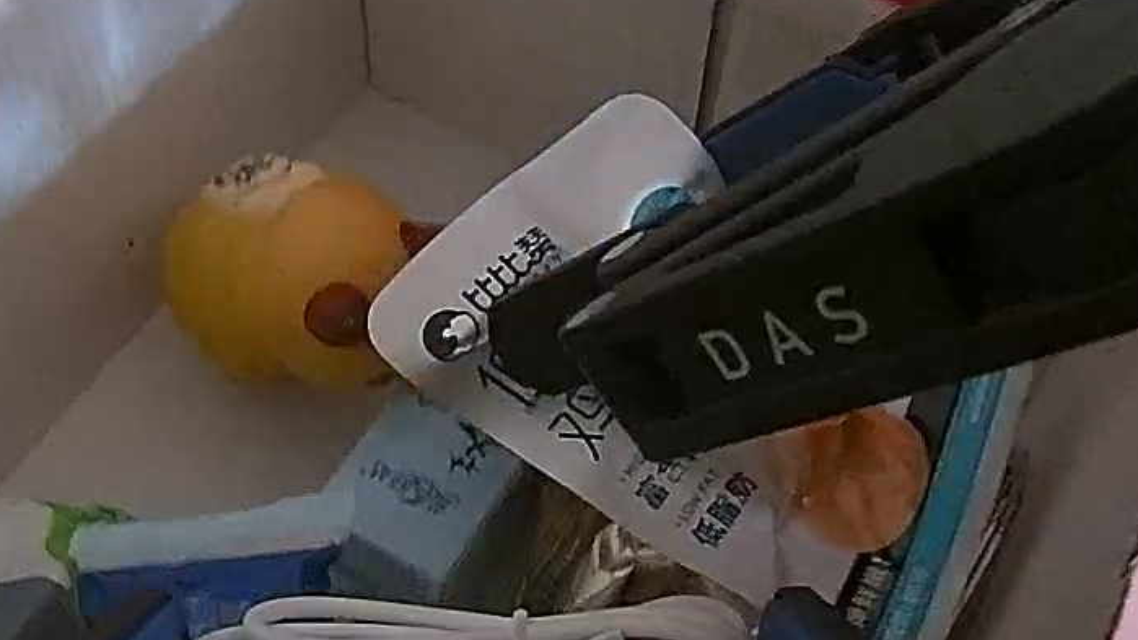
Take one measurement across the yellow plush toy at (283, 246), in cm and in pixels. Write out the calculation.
Actual size ≈ 4.5 cm
Edges: (265, 382), (296, 160)
Size in pixels = sqrt((296 - 265)^2 + (382 - 160)^2) = 224 px
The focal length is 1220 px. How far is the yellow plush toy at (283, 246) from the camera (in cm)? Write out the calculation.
Distance from the camera = focal length * actual size / size in pixels = 1220 * 4.5 / 224 = 24.5 cm
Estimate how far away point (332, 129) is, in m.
0.33
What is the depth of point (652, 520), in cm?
20.2
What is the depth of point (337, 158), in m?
0.33
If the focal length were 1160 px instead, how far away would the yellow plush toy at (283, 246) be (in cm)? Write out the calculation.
Distance from the camera = focal length * actual size / size in pixels = 1160 * 4.5 / 224 = 23.3 cm
